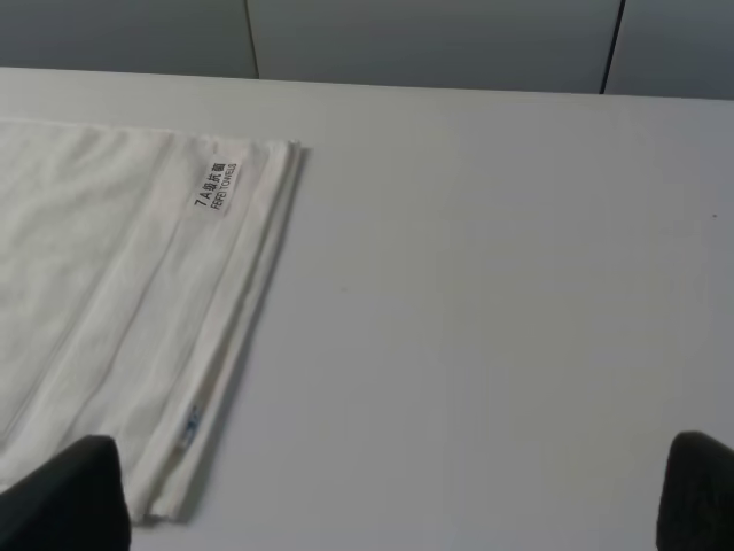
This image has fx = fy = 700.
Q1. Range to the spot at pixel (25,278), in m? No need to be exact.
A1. 0.48 m

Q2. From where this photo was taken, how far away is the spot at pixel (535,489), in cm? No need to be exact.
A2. 38 cm

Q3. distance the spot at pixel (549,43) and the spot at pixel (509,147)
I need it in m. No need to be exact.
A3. 0.20 m

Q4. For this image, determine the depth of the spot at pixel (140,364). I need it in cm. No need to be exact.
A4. 44 cm

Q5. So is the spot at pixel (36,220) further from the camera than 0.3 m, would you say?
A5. yes

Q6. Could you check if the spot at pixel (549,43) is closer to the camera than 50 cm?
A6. no

